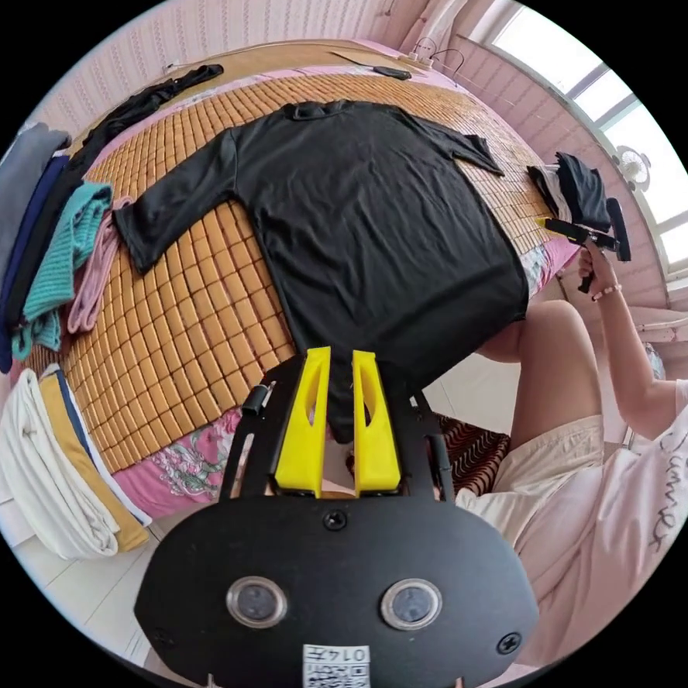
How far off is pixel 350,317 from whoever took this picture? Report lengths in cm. 27.8 cm
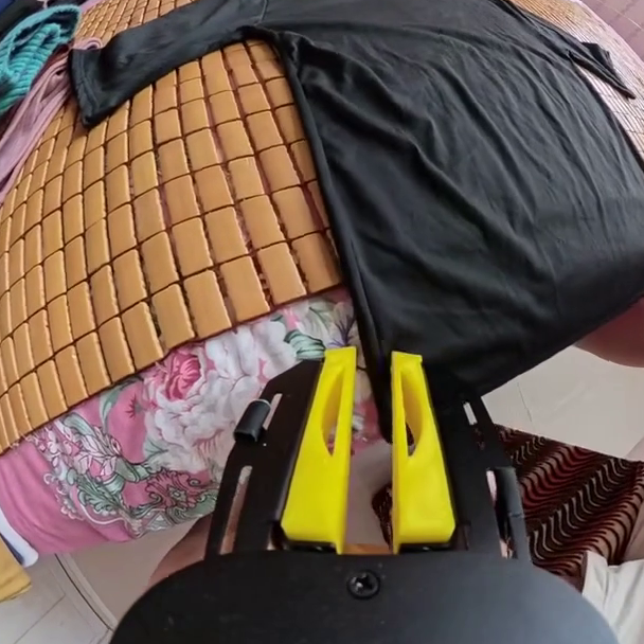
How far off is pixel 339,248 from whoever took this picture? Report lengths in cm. 18.3 cm
